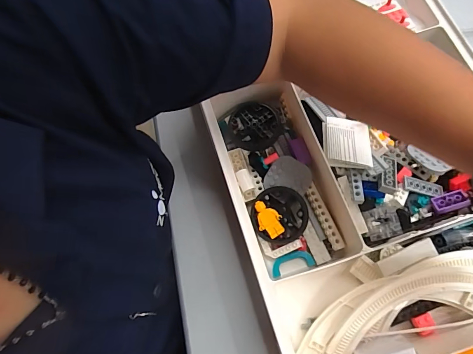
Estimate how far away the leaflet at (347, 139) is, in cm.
35.4
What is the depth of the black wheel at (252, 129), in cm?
37.7
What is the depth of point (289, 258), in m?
0.35
